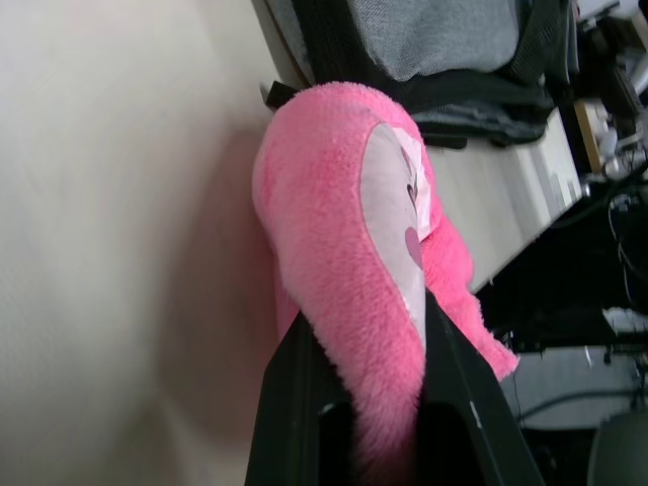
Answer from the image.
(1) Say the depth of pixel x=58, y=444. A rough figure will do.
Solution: 0.08 metres.
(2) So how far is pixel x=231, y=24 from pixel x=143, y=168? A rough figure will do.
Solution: 0.07 metres.
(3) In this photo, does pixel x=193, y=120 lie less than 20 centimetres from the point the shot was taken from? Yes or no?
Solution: Yes.
